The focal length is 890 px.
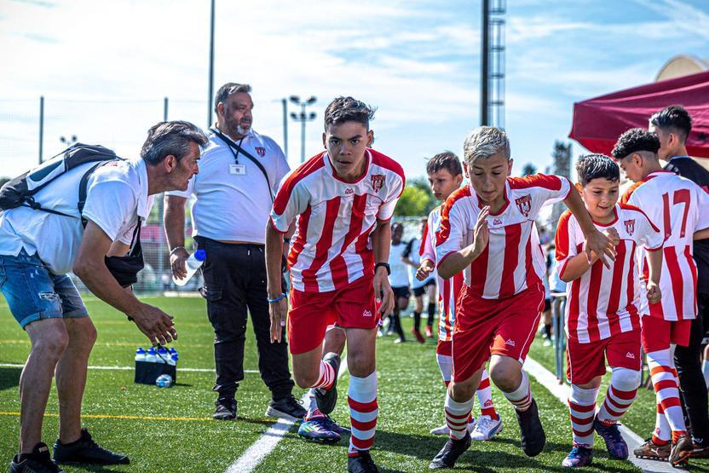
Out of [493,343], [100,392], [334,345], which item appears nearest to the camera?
[493,343]

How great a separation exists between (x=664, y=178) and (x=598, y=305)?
0.86m

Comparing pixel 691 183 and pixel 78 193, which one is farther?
pixel 691 183

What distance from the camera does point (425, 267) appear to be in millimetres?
4571

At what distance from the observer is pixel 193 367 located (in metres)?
9.44

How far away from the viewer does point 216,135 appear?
20.9ft

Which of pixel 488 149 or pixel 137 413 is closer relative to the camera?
pixel 488 149

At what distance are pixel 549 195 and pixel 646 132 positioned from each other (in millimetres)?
1225

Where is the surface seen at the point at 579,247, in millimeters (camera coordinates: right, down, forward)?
(1275, 62, 5016)

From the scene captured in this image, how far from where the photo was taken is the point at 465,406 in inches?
182

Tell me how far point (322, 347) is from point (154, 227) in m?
27.0

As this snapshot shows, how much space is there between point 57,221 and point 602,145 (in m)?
6.61

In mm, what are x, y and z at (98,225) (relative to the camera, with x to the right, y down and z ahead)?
(-1112, -49, 3846)

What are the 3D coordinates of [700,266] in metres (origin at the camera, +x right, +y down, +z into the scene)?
(2.07, 0.18, 5.32)

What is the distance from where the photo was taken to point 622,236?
503 centimetres

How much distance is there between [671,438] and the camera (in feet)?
16.4

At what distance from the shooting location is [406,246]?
16370 millimetres

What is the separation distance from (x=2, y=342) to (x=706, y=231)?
9.61m

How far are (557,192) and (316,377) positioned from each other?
169cm

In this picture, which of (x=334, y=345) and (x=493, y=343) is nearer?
(x=493, y=343)

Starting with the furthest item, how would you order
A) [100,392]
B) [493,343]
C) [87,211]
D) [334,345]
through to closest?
[100,392], [334,345], [493,343], [87,211]

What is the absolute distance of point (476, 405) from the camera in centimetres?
703

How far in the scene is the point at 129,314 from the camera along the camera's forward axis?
4.08 metres
